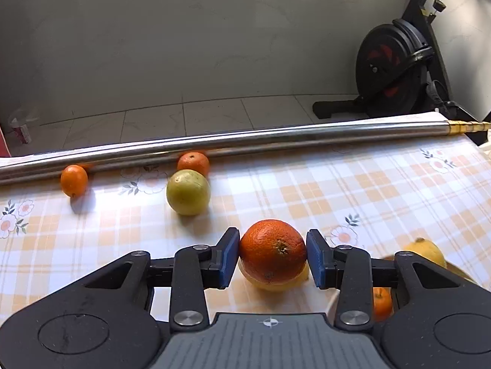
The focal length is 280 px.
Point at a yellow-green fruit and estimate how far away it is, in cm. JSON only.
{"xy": [187, 191], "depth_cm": 27.0}
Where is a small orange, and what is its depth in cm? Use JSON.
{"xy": [74, 177], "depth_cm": 26.8}
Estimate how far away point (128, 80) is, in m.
1.178
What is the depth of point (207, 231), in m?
0.279
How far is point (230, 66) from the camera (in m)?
1.305
